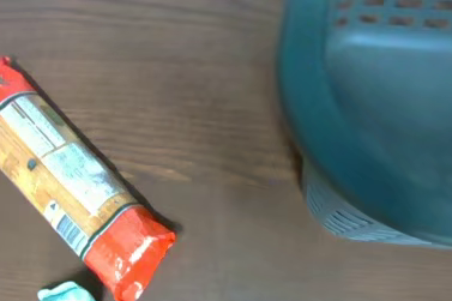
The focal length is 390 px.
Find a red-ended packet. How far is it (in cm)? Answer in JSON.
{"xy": [106, 226], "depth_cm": 37.6}
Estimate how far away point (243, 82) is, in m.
0.45
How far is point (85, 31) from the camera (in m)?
0.47
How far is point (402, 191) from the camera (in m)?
0.13
